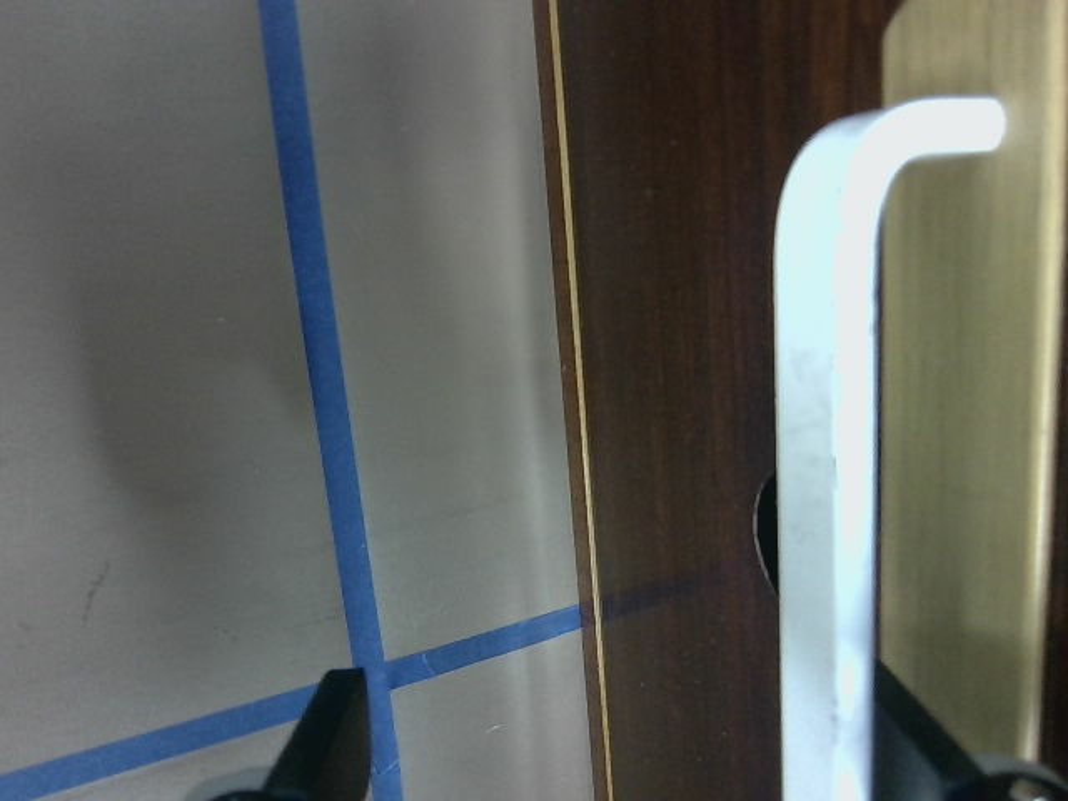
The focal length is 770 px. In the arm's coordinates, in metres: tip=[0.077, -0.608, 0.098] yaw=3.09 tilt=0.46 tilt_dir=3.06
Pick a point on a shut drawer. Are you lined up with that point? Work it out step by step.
Shut drawer: pixel (668, 334)
Going straight down, the gripper lands at: (437, 545)
Error right in the image ≈ 0.046 m
Error up in the image ≈ 0.068 m
Image right, in the arm's axes = (cos(yaw), sin(yaw)) = (cos(3.09), sin(3.09)) = (-0.999, 0.052)
Image up, in the arm's axes = (-sin(yaw), cos(yaw)) = (-0.052, -0.999)
Move = error right · image right + error up · image up = 0.046 · (-0.999, 0.052) + 0.068 · (-0.052, -0.999) = (-0.049, -0.066) m
Goal = tip + move = (0.077, -0.608) + (-0.049, -0.066) = (0.028, -0.674) m
Distance to move = √((-0.049)² + (-0.066)²) = 0.082 m
Lined up (within 0.02 m)? 0.082 ≥ 0.02, so no
